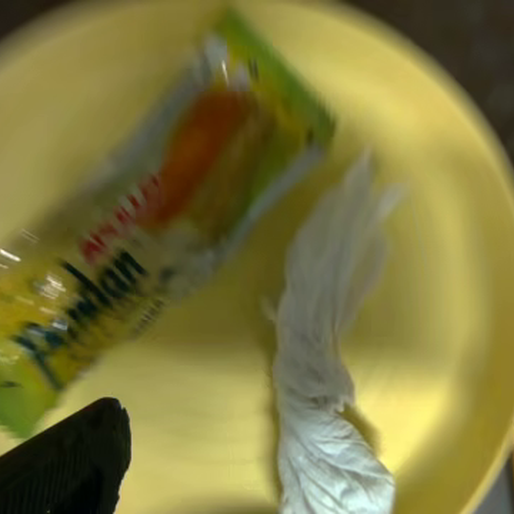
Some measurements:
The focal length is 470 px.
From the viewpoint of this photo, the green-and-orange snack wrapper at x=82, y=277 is 0.138 m away.
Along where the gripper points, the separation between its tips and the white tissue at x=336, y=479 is 0.031 m.
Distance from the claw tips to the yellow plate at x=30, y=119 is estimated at 0.124 m.
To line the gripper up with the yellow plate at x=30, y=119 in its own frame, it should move 0.088 m left and 0.049 m up.
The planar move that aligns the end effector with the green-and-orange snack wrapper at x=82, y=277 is 0.071 m left and 0.006 m up.
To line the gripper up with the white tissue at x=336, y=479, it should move 0.005 m right and 0.057 m down.
